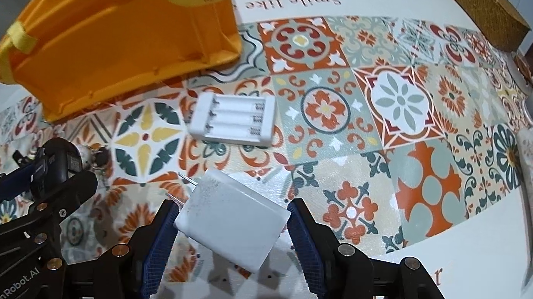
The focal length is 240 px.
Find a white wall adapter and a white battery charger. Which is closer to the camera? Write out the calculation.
White wall adapter: at (233, 222), depth ≈ 10.4 cm
White battery charger: at (232, 120), depth ≈ 21.9 cm
Depths: 10.4 < 21.9
Closer to the camera: white wall adapter
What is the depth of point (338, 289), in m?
0.060
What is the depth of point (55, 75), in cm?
21.1
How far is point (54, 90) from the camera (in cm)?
23.2
